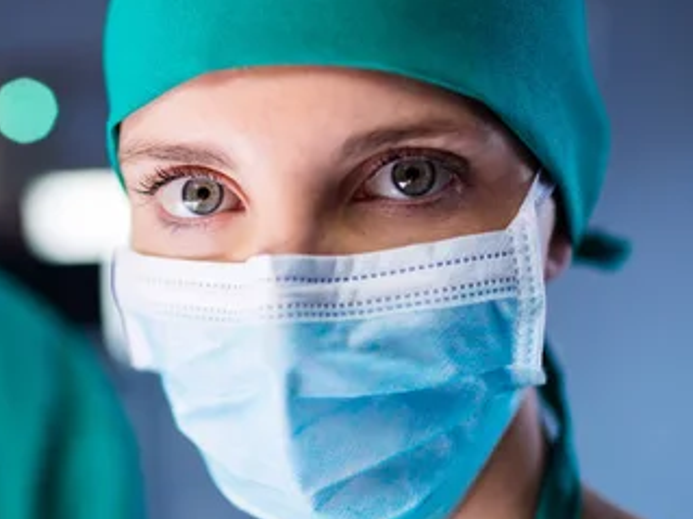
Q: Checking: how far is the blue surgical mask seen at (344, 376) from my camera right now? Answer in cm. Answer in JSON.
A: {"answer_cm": 50.1}
